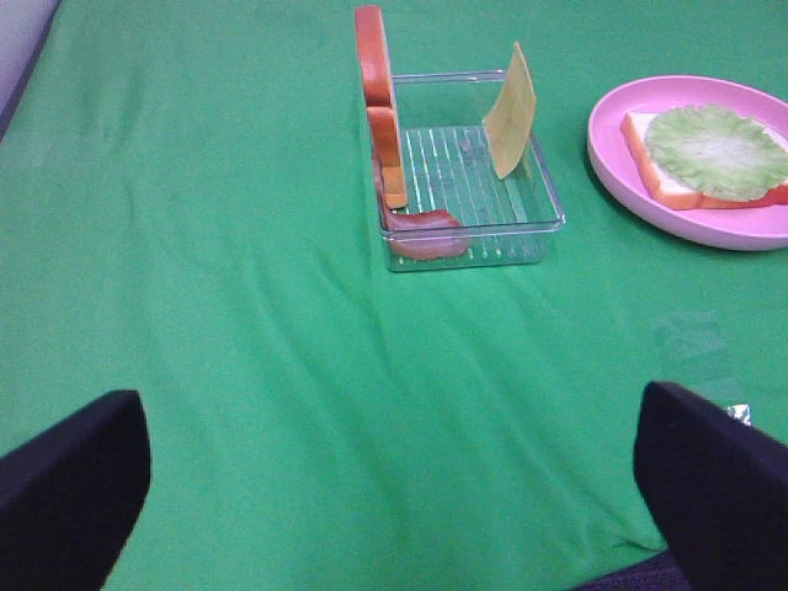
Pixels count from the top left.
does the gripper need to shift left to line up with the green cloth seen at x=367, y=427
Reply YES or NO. YES
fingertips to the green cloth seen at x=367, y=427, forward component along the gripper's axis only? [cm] Approximately 21.8 centimeters
